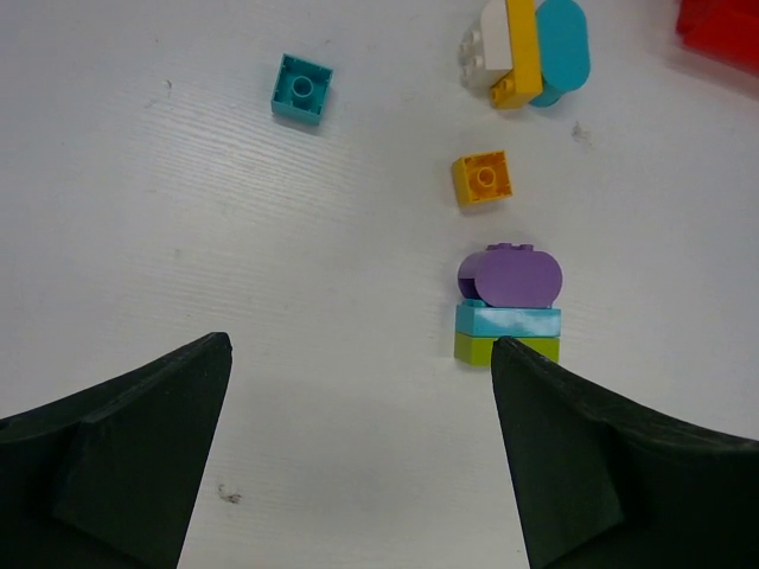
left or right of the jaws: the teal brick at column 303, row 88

left

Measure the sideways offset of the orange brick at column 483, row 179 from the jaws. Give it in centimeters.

right by 7.9 centimetres

